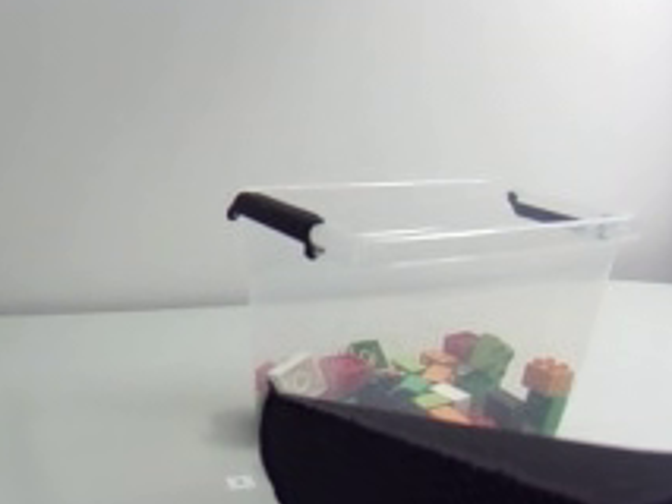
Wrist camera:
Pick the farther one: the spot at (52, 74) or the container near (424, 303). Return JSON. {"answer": "spot at (52, 74)"}
